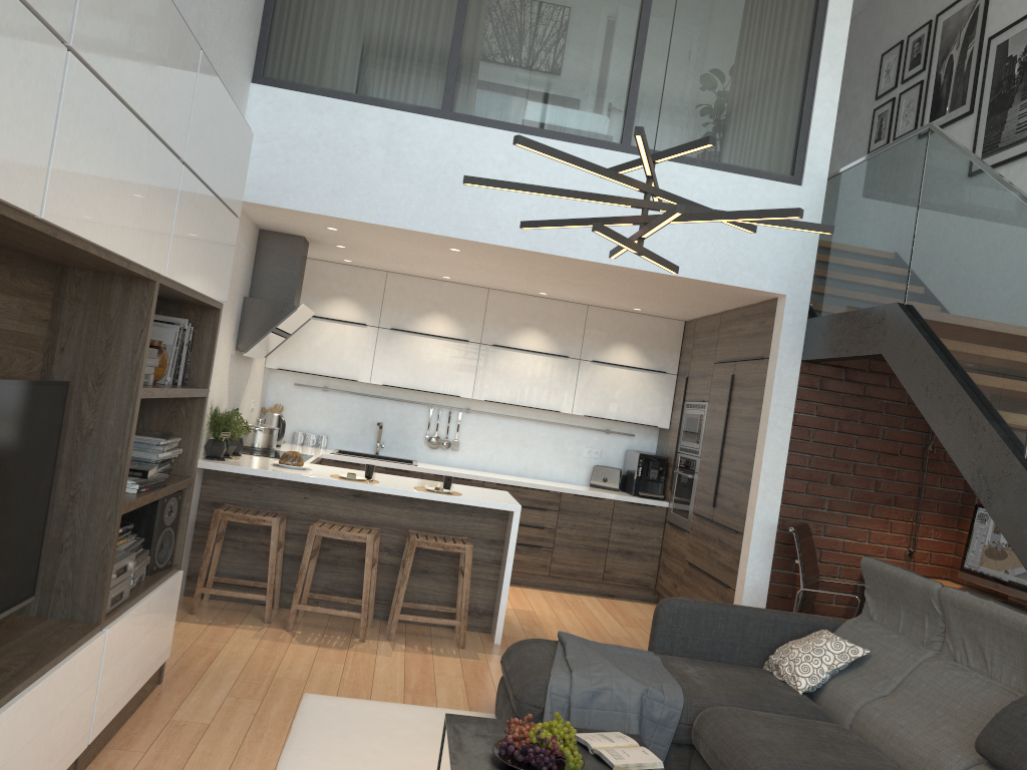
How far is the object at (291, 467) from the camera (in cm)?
563.5
